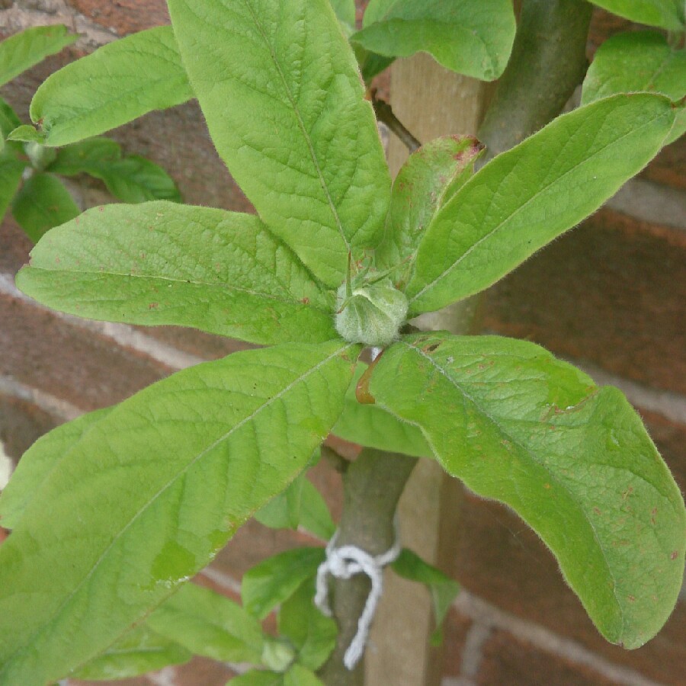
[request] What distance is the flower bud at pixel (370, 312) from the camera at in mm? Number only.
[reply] 344
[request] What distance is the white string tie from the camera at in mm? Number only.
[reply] 520
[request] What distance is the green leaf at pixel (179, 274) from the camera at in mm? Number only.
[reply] 350
